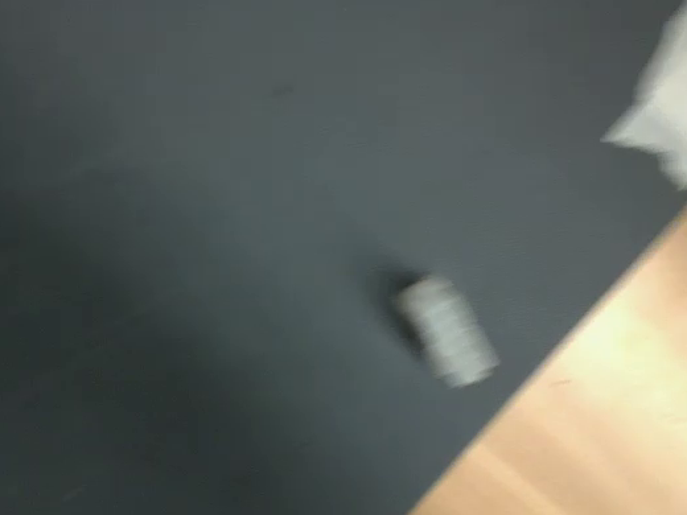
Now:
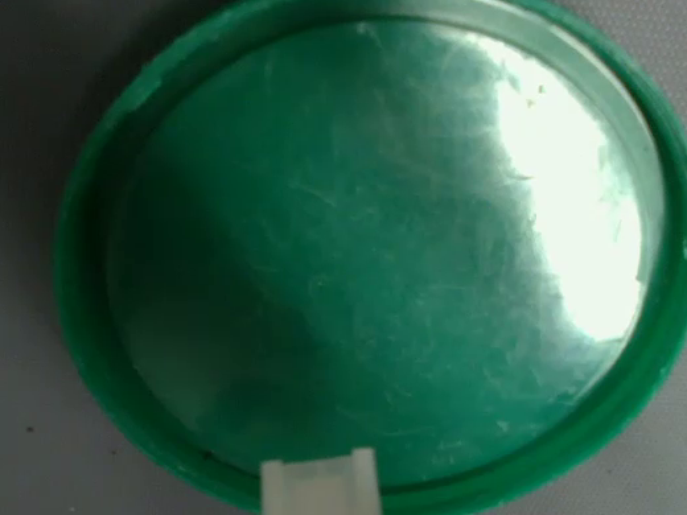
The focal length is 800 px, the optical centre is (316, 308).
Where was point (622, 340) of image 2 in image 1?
out of view
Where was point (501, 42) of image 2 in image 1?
out of view
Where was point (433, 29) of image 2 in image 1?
out of view
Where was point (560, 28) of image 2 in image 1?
out of view
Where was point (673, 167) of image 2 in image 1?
out of view
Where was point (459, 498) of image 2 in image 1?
out of view
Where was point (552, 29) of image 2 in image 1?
out of view
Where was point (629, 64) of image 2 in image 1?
out of view
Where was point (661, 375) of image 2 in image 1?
out of view
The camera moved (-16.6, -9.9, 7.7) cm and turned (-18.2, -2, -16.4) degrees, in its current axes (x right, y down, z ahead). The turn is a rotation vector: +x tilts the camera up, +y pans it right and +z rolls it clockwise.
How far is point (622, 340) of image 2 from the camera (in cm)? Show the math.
Match in image 1: out of view, so can't triangulate
Depth ≈ 11.9 cm
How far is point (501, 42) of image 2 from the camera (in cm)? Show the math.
Match in image 1: out of view, so can't triangulate
Depth ≈ 9.8 cm
